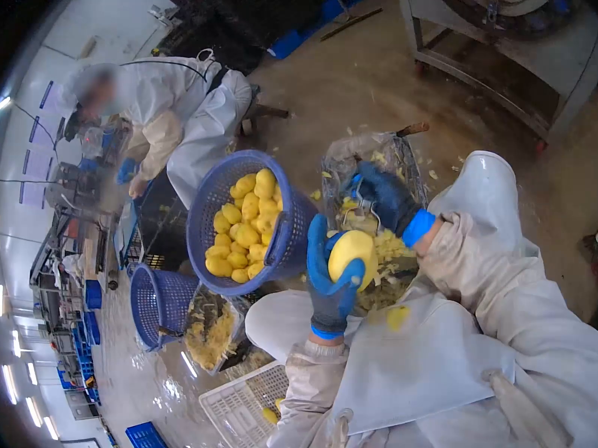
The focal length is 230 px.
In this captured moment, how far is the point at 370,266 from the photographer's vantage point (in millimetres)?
296

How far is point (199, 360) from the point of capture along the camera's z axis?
918 millimetres

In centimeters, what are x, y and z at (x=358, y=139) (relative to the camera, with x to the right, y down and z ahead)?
(16.5, -24.4, 61.6)

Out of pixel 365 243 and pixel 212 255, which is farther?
pixel 212 255

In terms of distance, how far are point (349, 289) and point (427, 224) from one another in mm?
142

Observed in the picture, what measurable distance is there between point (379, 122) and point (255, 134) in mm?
677

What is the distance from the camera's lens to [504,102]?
1.825 feet

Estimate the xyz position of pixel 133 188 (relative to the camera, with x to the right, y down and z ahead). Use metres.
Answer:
(-0.722, -0.161, 0.806)

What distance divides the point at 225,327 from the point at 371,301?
0.76m

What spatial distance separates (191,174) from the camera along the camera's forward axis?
819mm

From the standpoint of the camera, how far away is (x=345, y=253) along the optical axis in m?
0.29

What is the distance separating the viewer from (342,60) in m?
1.12

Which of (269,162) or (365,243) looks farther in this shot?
(269,162)

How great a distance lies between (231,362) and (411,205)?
3.421 feet

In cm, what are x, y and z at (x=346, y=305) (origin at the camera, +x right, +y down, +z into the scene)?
(6.1, 10.7, 28.6)

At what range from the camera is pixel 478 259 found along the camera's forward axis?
0.735ft

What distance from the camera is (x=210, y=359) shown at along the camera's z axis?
928 mm

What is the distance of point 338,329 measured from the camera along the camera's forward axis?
310mm

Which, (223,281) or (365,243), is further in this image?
(223,281)

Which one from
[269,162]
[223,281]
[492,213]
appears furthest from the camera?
[223,281]

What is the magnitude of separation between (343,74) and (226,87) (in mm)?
692

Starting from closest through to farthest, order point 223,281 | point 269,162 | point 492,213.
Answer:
point 492,213 → point 269,162 → point 223,281

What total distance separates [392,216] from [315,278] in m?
0.14
